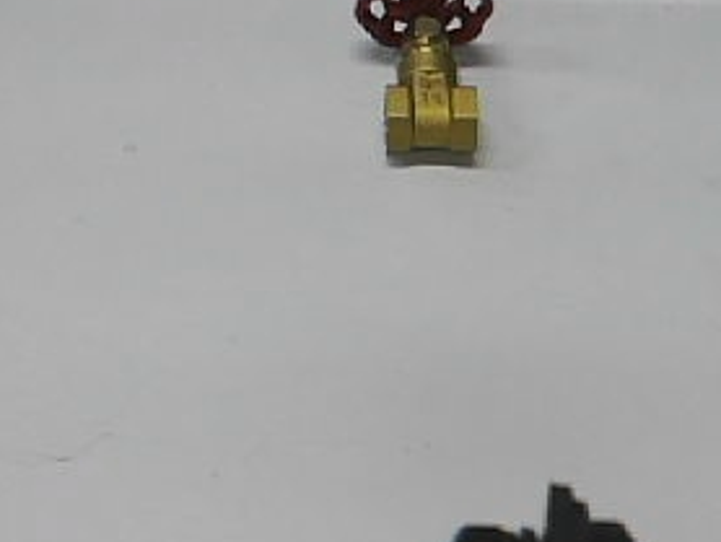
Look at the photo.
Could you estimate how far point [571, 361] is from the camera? The depth is 41 cm.
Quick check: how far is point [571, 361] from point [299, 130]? About 14 cm apart.
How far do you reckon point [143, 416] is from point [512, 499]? ~11 cm
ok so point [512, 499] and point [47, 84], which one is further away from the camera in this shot Point [47, 84] is more distant.
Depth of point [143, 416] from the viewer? Maybe 40 cm.
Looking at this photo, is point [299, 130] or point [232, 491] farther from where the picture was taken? Point [299, 130] sits farther back.
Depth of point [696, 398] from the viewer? Roughly 40 cm.
